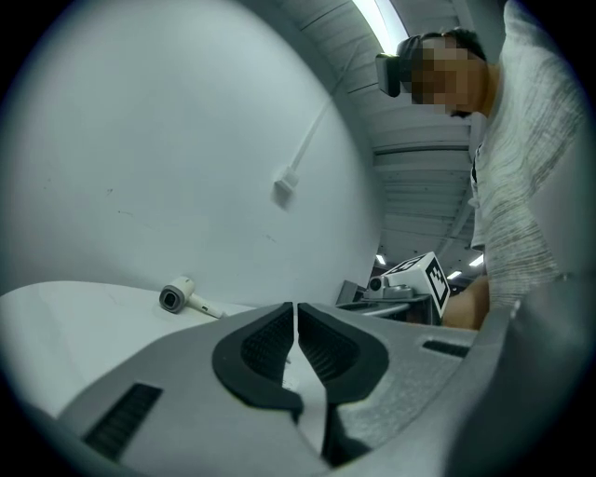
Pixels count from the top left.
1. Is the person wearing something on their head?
Yes, a dark headset.
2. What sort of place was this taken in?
It looks like an indoor workspace with a white wall, a white table and bright ceiling lights.
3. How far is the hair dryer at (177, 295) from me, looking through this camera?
Seen from the camera, the hair dryer at (177, 295) lies at a depth of 11.0 inches.
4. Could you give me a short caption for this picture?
A gripper's view of a white table with a small hair dryer on it, as a person wearing a headset leans in.
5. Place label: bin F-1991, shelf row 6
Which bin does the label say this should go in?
Bin F-1991
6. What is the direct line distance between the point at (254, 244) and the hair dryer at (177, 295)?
The Euclidean distance from the point at (254, 244) to the hair dryer at (177, 295) measures 13.2 inches.
